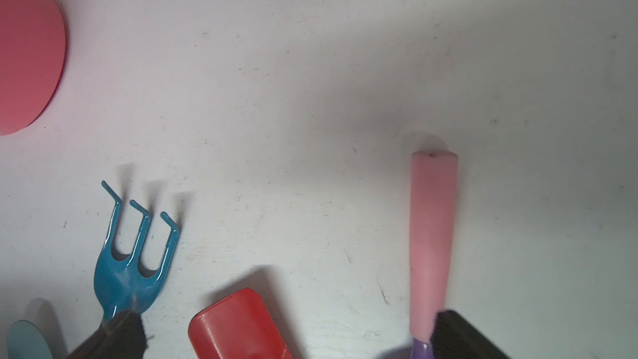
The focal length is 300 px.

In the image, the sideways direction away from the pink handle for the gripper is left.
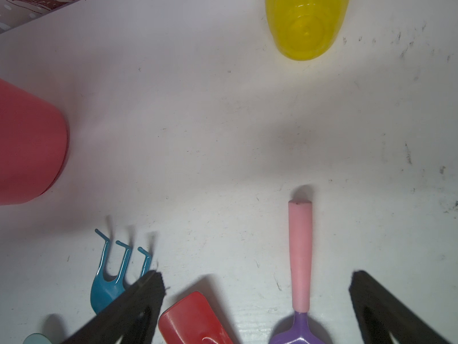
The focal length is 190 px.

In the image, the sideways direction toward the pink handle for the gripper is right.
